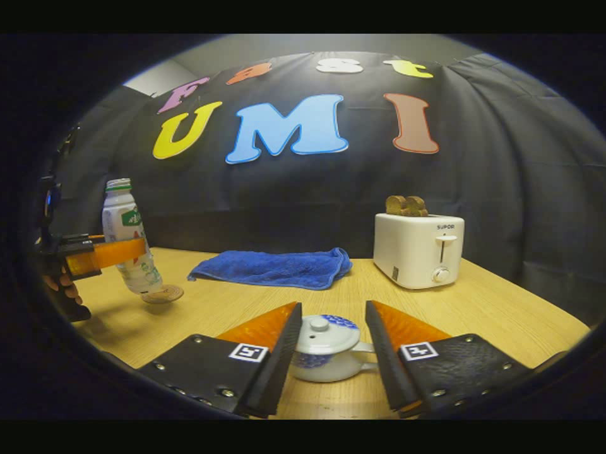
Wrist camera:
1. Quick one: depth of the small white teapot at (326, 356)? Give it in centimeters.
Looks like 11.3 centimeters.
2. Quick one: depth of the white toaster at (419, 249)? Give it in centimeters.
Looks like 29.6 centimeters.
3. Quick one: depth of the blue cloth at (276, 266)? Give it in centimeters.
Looks like 42.3 centimeters.
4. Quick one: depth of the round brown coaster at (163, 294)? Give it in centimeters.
Looks like 30.4 centimeters.
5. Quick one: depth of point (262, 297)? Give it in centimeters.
Looks like 33.2 centimeters.
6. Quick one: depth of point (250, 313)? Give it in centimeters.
Looks like 27.2 centimeters.
